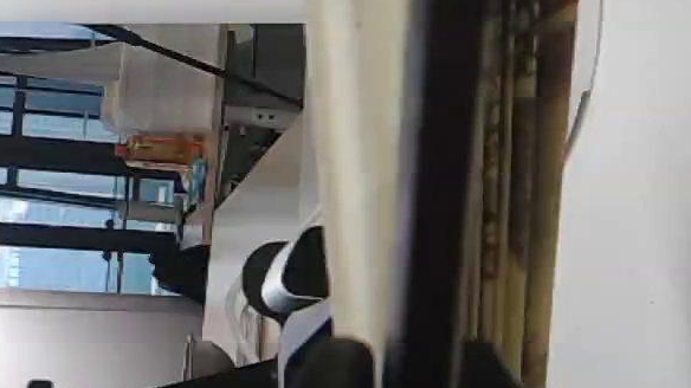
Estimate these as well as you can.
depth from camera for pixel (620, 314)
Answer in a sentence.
Pixel (620, 314) sits 15.4 inches from the camera.
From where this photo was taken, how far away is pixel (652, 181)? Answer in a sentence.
Pixel (652, 181) sits 14.7 inches from the camera.
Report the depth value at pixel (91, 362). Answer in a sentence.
The depth of pixel (91, 362) is 139.7 inches.
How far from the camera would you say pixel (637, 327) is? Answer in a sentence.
By my estimate, pixel (637, 327) is 14.9 inches from the camera.
